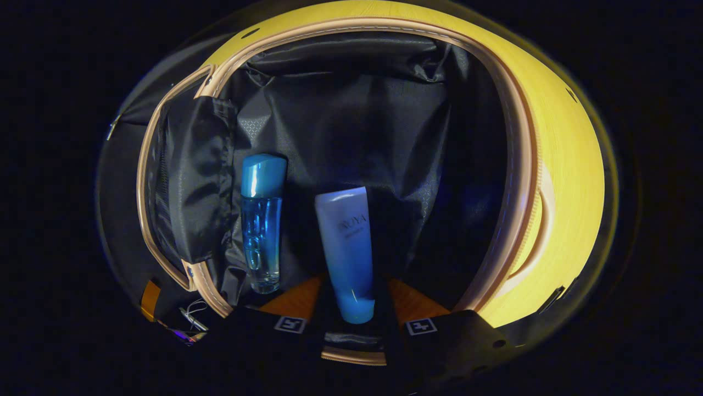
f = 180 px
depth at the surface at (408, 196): 0.122 m
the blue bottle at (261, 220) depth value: 0.108 m
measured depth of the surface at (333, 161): 0.123 m
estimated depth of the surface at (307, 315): 0.074 m
